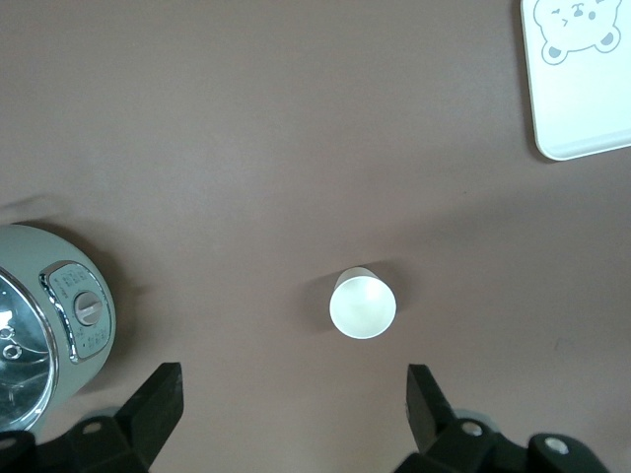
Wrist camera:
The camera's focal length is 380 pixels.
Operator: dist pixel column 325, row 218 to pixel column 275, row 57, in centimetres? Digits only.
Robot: 21.1
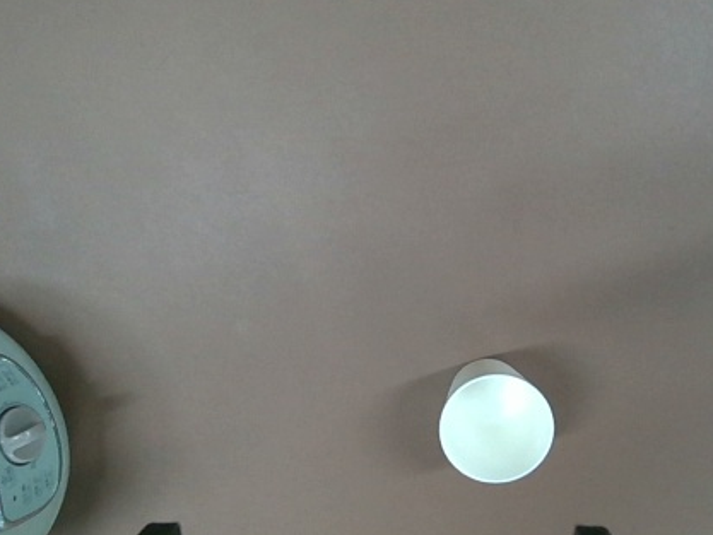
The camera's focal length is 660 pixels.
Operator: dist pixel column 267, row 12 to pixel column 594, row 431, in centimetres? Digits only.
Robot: 40.4
